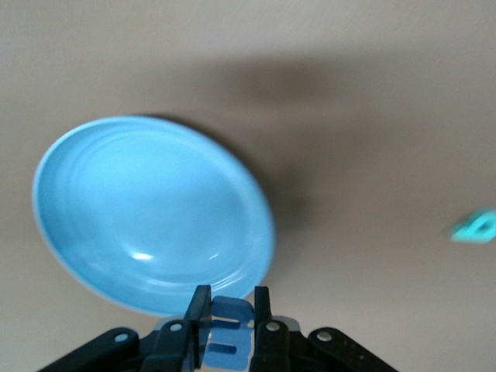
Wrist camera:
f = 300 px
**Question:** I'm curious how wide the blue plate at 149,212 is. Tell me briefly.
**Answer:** 7.7 inches or so.

